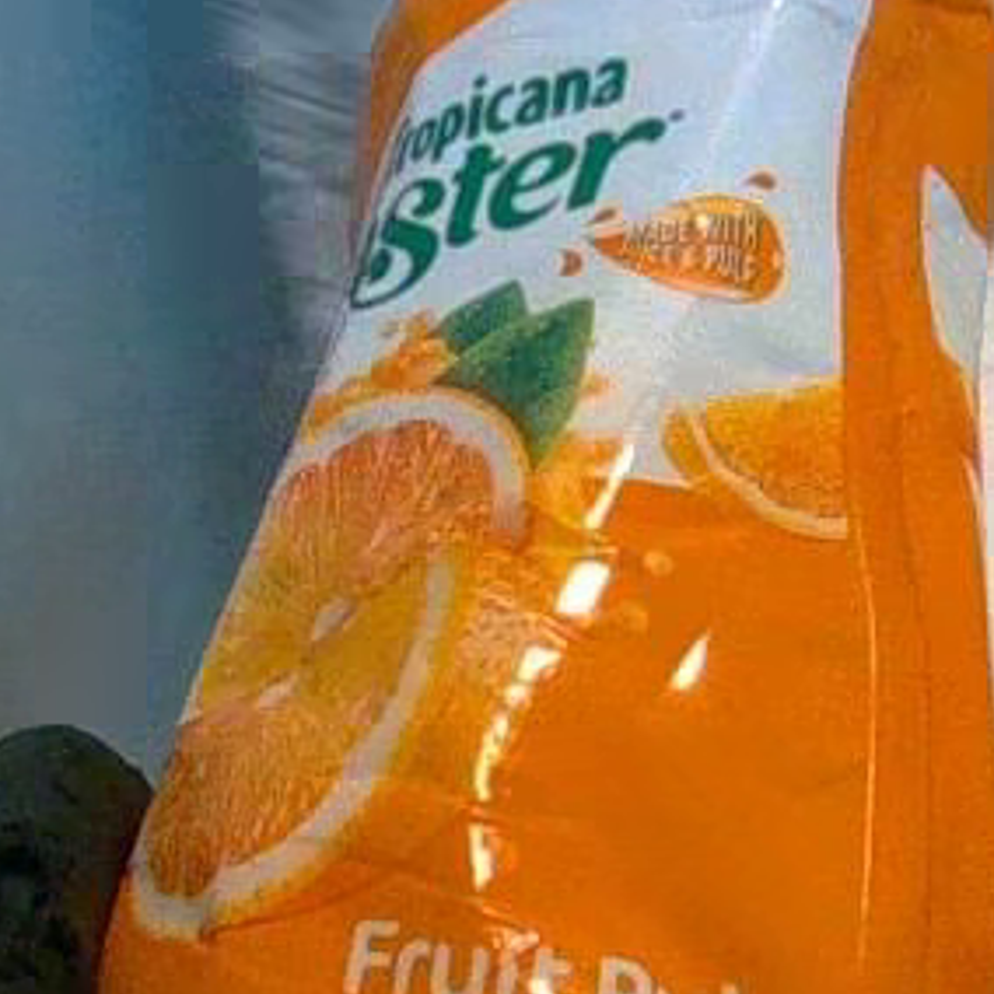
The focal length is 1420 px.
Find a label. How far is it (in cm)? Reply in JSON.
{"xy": [561, 974], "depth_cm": 6.4}
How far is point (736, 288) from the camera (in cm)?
8.0
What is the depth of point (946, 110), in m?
0.093
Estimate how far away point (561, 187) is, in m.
0.085
